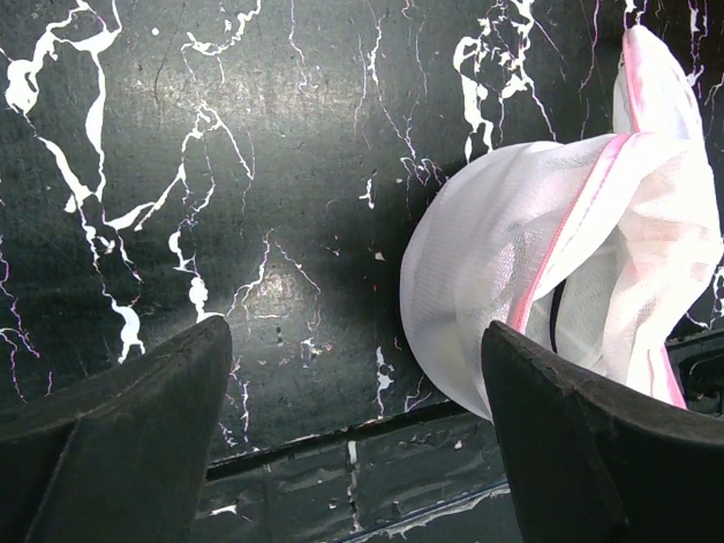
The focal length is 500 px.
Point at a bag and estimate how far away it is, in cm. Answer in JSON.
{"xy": [528, 255], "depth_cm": 17.0}
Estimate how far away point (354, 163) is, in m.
0.262
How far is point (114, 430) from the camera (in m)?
0.081
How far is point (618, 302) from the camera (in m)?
0.270
